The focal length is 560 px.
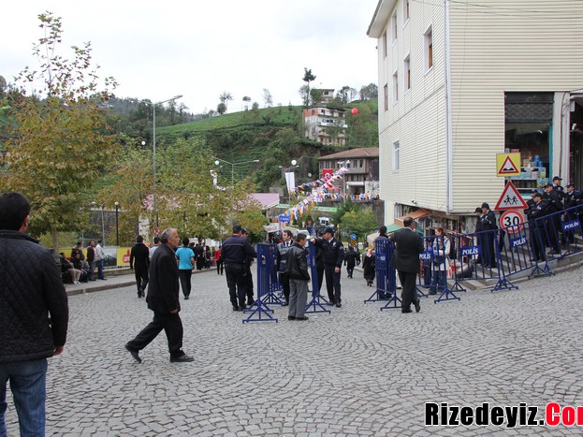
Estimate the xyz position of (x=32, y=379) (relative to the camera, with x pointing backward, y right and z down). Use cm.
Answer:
(-387, -179, 111)

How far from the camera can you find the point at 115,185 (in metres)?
34.2

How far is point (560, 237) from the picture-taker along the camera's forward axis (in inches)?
642

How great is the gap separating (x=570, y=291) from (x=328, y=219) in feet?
194

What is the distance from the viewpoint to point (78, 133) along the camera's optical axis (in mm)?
18764

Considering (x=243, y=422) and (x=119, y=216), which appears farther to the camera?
(x=119, y=216)

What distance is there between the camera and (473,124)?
18.9 m

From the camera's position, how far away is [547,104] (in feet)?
61.8

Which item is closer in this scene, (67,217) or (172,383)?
(172,383)

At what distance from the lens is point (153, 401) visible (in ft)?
19.1

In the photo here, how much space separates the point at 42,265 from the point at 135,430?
6.43ft

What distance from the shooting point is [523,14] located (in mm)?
18608

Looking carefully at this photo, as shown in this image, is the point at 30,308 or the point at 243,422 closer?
the point at 30,308

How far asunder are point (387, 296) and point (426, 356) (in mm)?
6460

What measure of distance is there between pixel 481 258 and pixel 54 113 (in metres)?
14.5

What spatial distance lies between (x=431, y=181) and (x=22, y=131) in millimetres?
14553

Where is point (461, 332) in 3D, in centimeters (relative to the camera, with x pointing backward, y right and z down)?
(-892, 268, 180)

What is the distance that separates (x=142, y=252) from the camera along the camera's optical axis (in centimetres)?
1572

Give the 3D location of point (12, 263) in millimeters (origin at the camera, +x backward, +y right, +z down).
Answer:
(-3839, -1914, 308)

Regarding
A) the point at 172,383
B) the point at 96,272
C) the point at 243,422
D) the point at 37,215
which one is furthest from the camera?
the point at 96,272

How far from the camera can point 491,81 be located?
18.7 metres

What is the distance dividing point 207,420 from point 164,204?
31628mm

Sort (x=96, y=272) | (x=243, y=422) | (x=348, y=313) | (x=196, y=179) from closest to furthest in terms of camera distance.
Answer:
1. (x=243, y=422)
2. (x=348, y=313)
3. (x=96, y=272)
4. (x=196, y=179)
